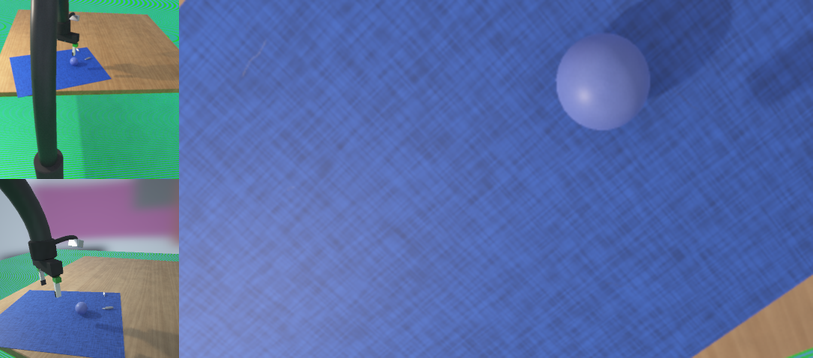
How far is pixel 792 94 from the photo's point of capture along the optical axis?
0.204 m

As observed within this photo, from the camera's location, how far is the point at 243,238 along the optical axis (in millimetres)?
275

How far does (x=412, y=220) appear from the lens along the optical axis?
25.6cm

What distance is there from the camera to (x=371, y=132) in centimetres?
24.8

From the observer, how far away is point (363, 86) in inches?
9.55

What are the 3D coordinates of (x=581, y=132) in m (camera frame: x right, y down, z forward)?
(0.046, -0.024, 0.228)

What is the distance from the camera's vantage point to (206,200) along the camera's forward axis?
0.896 ft

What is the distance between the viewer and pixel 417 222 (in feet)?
0.838

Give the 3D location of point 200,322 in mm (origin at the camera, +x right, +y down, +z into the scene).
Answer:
(-170, 86, 294)

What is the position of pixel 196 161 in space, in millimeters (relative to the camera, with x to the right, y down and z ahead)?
(-154, -7, 268)

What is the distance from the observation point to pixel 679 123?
21.8 cm

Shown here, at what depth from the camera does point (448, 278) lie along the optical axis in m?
0.261
